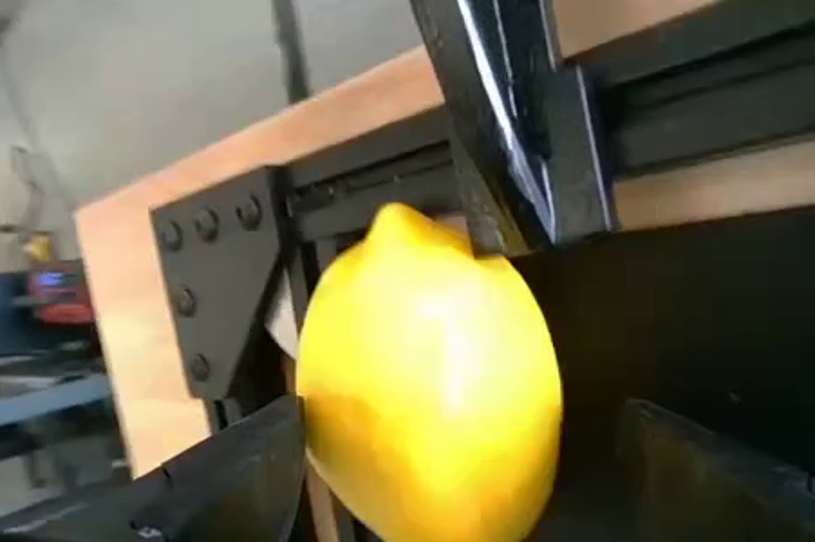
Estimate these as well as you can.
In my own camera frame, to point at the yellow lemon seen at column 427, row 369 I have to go up.
